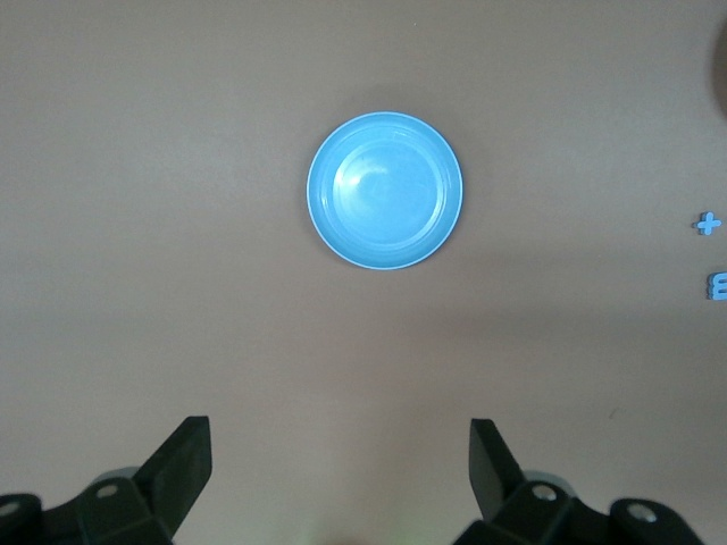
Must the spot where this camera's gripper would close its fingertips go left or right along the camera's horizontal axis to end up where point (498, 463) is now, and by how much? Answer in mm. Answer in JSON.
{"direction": "right", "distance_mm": 46}

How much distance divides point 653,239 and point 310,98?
1.628 ft

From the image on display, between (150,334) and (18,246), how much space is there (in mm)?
218

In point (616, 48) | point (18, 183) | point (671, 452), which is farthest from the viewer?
point (671, 452)

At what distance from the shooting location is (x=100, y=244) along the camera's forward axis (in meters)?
0.611

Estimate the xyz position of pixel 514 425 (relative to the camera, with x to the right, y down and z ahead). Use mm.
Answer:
(215, 216, 641)

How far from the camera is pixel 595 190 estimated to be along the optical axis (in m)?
0.582

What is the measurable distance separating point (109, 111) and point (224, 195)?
0.185 m

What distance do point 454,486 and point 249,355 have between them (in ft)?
1.197

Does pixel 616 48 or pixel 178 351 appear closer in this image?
pixel 616 48

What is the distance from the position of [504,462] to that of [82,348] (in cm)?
69.0

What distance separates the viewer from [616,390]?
2.062 ft

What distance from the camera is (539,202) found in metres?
0.586

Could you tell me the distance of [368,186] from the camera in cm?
58.3

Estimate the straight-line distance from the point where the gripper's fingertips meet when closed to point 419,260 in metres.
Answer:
0.427

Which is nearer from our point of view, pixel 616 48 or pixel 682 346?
pixel 616 48

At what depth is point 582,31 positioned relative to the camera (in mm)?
549

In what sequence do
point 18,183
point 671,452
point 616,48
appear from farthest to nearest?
1. point 671,452
2. point 18,183
3. point 616,48

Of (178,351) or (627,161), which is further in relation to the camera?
(178,351)

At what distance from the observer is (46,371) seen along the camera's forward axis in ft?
2.116

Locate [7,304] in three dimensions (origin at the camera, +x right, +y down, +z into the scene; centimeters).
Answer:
(-51.8, 4.0, 62.9)

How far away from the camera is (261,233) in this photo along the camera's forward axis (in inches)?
23.72

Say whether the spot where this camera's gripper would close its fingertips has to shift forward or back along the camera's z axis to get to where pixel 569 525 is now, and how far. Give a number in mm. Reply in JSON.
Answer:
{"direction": "back", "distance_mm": 67}

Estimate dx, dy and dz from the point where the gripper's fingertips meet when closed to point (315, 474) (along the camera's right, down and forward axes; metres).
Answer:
(-0.068, 0.235, 0.499)

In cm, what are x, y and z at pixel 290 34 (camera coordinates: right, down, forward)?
(-9.8, -31.0, 55.8)

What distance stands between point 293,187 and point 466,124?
0.242 meters

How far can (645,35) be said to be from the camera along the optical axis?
548 mm
